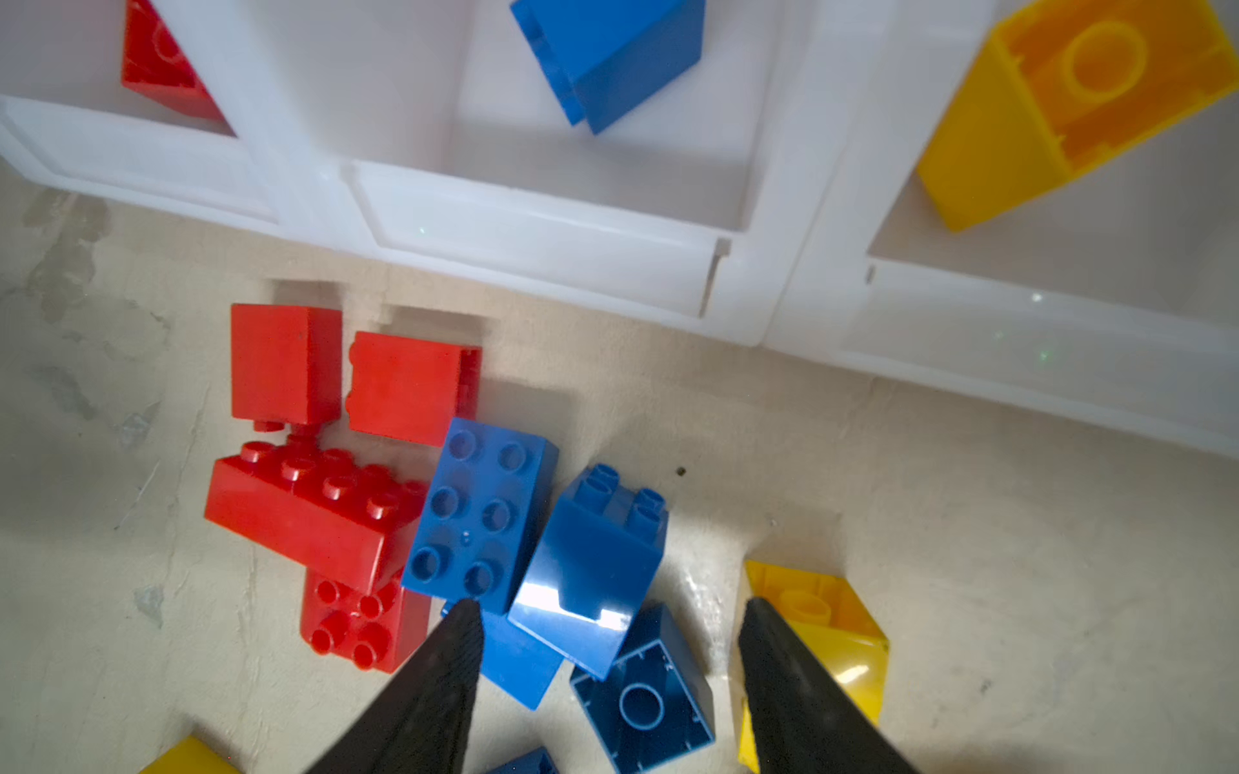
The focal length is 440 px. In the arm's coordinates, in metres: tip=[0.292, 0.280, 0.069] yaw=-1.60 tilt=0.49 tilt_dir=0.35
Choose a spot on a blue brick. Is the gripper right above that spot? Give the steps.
Blue brick: pixel (595, 560)
Spot straight below the gripper: (624, 580)
Offset right in the picture ≈ -0.008 m
Offset up in the picture ≈ 0.005 m
Picture right, in the arm's axes = (cos(yaw), sin(yaw)) = (cos(-1.60), sin(-1.60)) = (-0.029, -1.000)
Picture up, in the arm's axes = (-sin(yaw), cos(yaw)) = (1.000, -0.029)
Move = offset right × picture right + offset up × picture up = -0.008 × (-0.029, -1.000) + 0.005 × (1.000, -0.029) = (0.005, 0.008) m
Target = tip + move = (0.292, 0.280) + (0.005, 0.008) = (0.297, 0.288) m
Distance to move = √(0.005² + 0.008²) = 0.009 m
Lined up (within 0.02 m)? 0.009 < 0.02, so yes
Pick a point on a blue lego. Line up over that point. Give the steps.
Blue lego: pixel (613, 49)
Spot straight below the gripper: (624, 580)
Offset right in the picture ≈ -0.001 m
Offset up in the picture ≈ 0.126 m
Picture right, in the arm's axes = (cos(yaw), sin(yaw)) = (cos(-1.60), sin(-1.60)) = (-0.029, -1.000)
Picture up, in the arm's axes = (-sin(yaw), cos(yaw)) = (1.000, -0.029)
Move = offset right × picture right + offset up × picture up = -0.001 × (-0.029, -1.000) + 0.126 × (1.000, -0.029) = (0.126, -0.003) m
Target = tip + move = (0.292, 0.280) + (0.126, -0.003) = (0.418, 0.277) m
Distance to move = √(0.126² + (-0.003)²) = 0.126 m
Lined up before moving (within 0.02 m)? 0.126 ≥ 0.02, so no
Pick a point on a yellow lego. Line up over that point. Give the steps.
Yellow lego: pixel (1090, 73)
Spot straight below the gripper: (624, 580)
Offset right in the picture ≈ 0.094 m
Offset up in the picture ≈ 0.107 m
Picture right, in the arm's axes = (cos(yaw), sin(yaw)) = (cos(-1.60), sin(-1.60)) = (-0.029, -1.000)
Picture up, in the arm's axes = (-sin(yaw), cos(yaw)) = (1.000, -0.029)
Move = offset right × picture right + offset up × picture up = 0.094 × (-0.029, -1.000) + 0.107 × (1.000, -0.029) = (0.104, -0.097) m
Target = tip + move = (0.292, 0.280) + (0.104, -0.097) = (0.396, 0.183) m
Distance to move = √(0.104² + (-0.097)²) = 0.142 m
Lined up before moving (within 0.02 m)? 0.142 ≥ 0.02, so no
